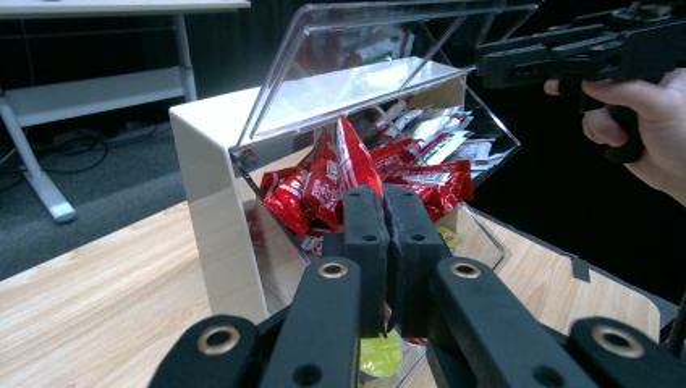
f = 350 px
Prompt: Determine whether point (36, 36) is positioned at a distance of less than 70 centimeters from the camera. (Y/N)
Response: N

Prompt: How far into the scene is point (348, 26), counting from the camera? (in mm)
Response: ~141 millimeters

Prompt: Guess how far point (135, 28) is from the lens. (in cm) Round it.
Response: ~164 centimeters

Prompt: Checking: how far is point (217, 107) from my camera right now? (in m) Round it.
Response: ~0.21 meters

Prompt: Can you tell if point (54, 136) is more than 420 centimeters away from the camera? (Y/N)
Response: N

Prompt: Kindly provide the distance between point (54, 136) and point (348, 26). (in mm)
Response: ~2239 millimeters

